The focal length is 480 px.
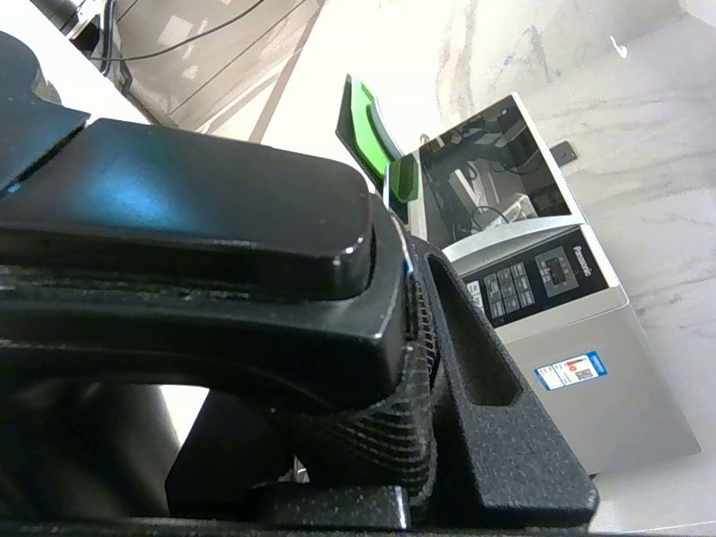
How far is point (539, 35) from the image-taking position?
59.07 inches

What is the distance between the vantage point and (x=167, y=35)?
4.931ft

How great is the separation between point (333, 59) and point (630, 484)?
972 mm

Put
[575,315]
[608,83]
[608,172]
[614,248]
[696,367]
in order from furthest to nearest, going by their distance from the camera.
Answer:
[608,83] > [608,172] > [614,248] > [696,367] > [575,315]

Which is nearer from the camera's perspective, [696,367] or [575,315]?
[575,315]

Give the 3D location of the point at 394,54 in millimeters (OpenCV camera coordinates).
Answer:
(114, -685, 1569)

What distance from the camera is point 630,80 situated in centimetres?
133.2

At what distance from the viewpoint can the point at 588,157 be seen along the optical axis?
122.0 centimetres

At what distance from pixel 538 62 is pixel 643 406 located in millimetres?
1273

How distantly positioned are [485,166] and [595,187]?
1.703 feet

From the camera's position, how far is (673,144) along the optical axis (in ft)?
3.577

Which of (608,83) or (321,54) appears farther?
(608,83)

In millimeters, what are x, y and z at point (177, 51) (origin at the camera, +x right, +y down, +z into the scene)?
(-580, -698, 1517)

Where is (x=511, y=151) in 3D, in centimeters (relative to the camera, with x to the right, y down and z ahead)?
(22.3, -17.1, 72.9)

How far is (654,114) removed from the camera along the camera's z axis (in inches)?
46.81

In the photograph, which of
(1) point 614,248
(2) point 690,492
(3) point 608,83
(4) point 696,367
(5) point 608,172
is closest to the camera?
(2) point 690,492

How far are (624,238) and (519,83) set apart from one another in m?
0.793

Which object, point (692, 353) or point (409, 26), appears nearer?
point (692, 353)

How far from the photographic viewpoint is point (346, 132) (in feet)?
3.102

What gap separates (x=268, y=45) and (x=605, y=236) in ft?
3.514

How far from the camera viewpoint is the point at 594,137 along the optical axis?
1.258m

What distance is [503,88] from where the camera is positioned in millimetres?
1595

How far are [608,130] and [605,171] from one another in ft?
0.528
